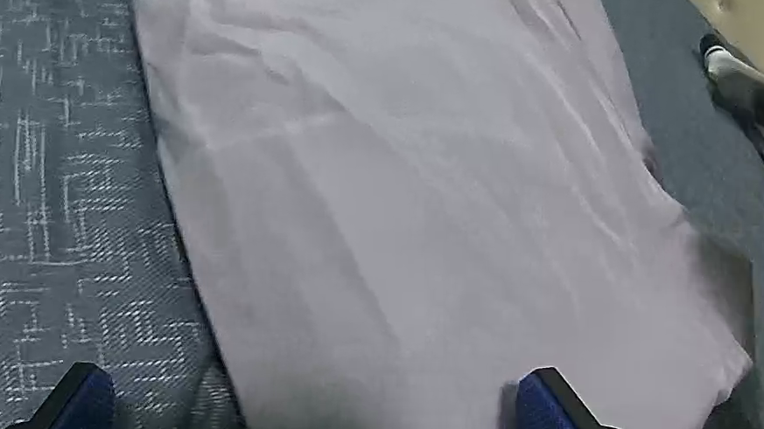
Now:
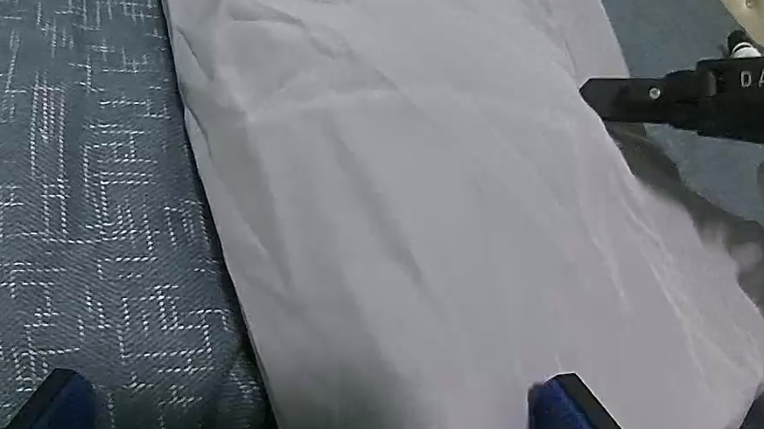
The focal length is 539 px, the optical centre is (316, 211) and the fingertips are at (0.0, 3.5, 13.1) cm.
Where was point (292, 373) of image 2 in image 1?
[260, 379]
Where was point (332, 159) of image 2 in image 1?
[284, 183]
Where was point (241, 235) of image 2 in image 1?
[207, 254]
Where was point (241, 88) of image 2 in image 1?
[201, 119]
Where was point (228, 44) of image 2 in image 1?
[190, 77]
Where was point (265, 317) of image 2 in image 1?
[232, 329]
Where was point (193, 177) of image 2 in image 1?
[165, 202]
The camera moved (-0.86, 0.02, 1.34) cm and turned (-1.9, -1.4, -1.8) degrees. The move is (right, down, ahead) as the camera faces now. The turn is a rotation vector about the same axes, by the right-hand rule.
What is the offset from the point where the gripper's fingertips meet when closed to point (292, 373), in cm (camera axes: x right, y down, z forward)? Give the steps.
In image 1: (260, 379)
Lens distortion: too large to triangulate
Depth ≈ 12.2 cm
Right of the camera = (x − centre x) × depth / focal length = (292 − 316) × 12.2 / 539 = -0.5 cm
Down from the camera = (y − centre y) × depth / focal length = (373 − 211) × 12.2 / 539 = 3.7 cm
From the fingertips = (right, down, depth) − fingertips = (-0.5, 3.7, 12.2) − (0.0, 3.5, 13.1) = (-0.5, 0.2, -0.9) cm
Between the fingers? yes
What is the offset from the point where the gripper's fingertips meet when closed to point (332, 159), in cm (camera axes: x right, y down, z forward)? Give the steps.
In image 1: (284, 183)
Lens distortion: small
Corrected for the turn = (284, 183) rotated by (1.9, 1.4, 1.8) degrees = (298, 164)
Parallax in x = 298 − 332 = -34 px
Pixels from centre = 298 − 316 = -18 px
Depth = (focal length × move right − pixels from centre × move ahead) / parallax = (539 × (-0.86) − (-18) × 1.34) / (-34) = (-463.54 − (-24.12)) / (-34) = -439.42 / (-34) = 12.9 cm
Right of the camera = (x − centre x) × depth / focal length = (332 − 316) × 12.9 / 539 = 0.4 cm
Down from the camera = (y − centre y) × depth / focal length = (159 − 211) × 12.9 / 539 = -1.2 cm
From the fingertips = (right, down, depth) − fingertips = (0.4, -1.2, 12.9) − (0.0, 3.5, 13.1) = (0.4, -4.7, -0.2) cm
Between the fingers? no
